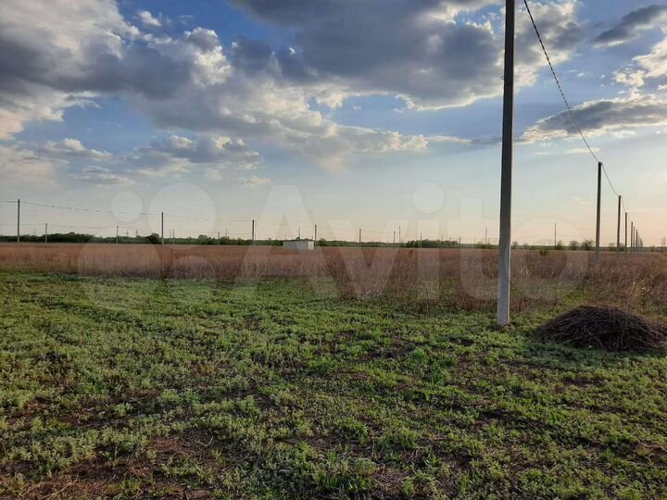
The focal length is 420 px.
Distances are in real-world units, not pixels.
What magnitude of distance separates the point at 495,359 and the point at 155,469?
12.9 ft

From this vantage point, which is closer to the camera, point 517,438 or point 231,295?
point 517,438

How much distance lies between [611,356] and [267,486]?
15.9 ft

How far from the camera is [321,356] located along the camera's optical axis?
5.16 m

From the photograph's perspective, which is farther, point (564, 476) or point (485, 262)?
point (485, 262)

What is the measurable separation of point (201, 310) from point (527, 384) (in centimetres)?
584

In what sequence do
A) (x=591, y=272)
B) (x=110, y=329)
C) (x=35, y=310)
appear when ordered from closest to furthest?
(x=110, y=329), (x=35, y=310), (x=591, y=272)

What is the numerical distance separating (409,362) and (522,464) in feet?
7.34

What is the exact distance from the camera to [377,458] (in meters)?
2.74

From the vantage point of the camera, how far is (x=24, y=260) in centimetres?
1678

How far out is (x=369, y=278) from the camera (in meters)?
12.3

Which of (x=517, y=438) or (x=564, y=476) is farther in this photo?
(x=517, y=438)

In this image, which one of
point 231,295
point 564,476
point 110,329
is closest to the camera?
point 564,476

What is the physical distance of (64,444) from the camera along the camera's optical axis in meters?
2.86

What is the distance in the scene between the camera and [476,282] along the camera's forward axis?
11484 mm

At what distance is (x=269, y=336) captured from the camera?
606 cm

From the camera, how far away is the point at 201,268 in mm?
14234

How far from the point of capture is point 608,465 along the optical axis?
2.70 m

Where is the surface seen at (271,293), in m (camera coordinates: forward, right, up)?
(10.31, -1.50, -1.07)

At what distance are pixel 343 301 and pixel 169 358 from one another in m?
4.75

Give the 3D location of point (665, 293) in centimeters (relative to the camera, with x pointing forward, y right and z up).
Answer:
(1017, 796, -103)

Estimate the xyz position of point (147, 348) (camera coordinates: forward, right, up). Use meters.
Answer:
(5.35, -2.34, -1.24)

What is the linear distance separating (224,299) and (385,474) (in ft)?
24.1
